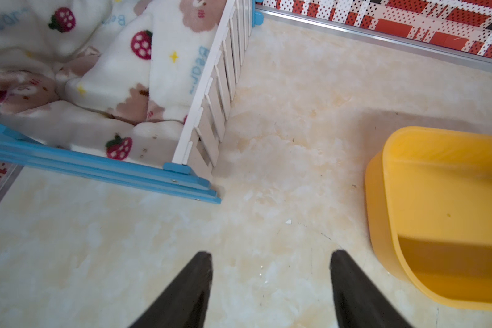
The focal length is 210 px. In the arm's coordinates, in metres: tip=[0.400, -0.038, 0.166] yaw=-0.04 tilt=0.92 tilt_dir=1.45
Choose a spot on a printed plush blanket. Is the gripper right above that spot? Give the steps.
Printed plush blanket: pixel (88, 57)
Where the gripper would land: (254, 255)
Gap right in the picture ≈ -0.228 m
Gap up in the picture ≈ 0.223 m
Picture right, in the arm's axes = (cos(yaw), sin(yaw)) = (cos(-0.04), sin(-0.04)) = (0.999, -0.040)
Picture up, in the arm's axes = (-sin(yaw), cos(yaw)) = (0.040, 0.999)
Move = gap right * picture right + gap up * picture up = -0.228 * (0.999, -0.040) + 0.223 * (0.040, 0.999) = (-0.219, 0.232) m
New position = tip + move = (0.400, -0.038) + (-0.219, 0.232) = (0.181, 0.194) m
Distance to move = sqrt((-0.219)^2 + 0.232^2) = 0.319 m
Lined up (within 0.02 m)? 0.319 >= 0.02, so no
